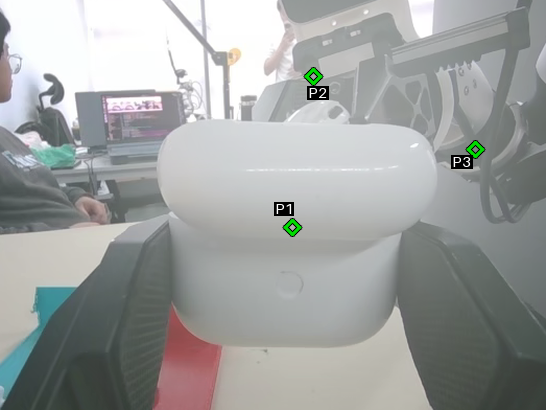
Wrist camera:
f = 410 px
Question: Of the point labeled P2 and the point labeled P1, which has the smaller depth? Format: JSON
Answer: {"value": "point labeled P1"}

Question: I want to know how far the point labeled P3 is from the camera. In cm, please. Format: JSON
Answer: {"value_cm": 25.2}

